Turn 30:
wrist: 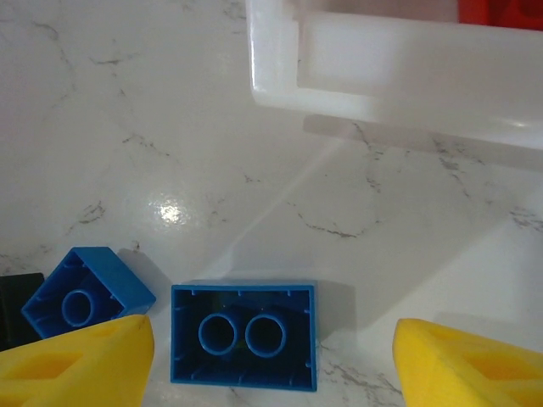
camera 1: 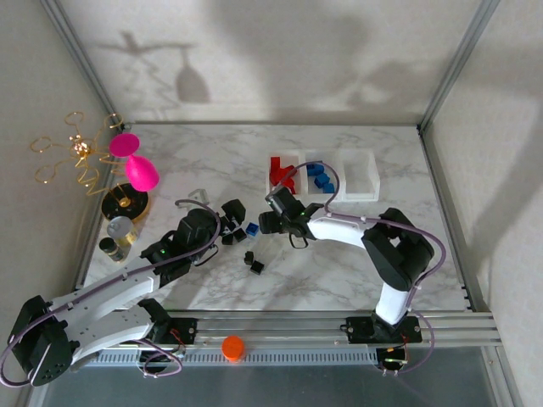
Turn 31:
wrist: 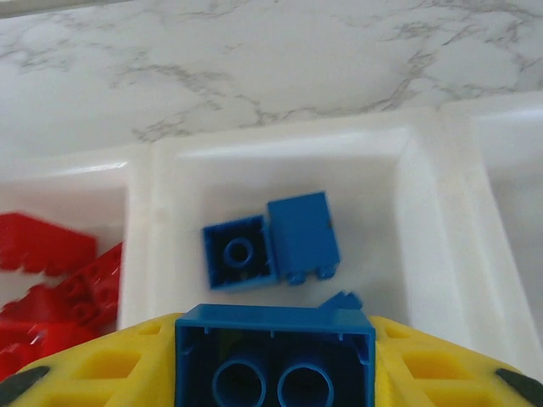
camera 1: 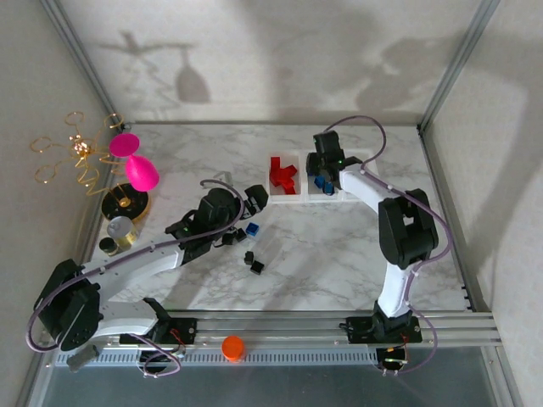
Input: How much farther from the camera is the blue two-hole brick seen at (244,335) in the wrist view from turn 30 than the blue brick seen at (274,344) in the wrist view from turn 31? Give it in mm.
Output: 23
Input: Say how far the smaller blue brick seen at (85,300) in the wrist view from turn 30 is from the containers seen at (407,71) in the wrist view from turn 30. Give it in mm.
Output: 132
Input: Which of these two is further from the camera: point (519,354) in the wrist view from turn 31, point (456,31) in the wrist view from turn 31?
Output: point (456,31) in the wrist view from turn 31
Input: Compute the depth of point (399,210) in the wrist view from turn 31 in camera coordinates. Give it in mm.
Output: 163
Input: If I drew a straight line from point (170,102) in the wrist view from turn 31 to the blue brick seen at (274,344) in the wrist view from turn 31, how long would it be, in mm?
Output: 210
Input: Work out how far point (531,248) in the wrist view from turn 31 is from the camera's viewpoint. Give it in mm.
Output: 186
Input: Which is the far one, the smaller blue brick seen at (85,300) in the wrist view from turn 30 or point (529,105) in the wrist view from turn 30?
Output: smaller blue brick seen at (85,300) in the wrist view from turn 30
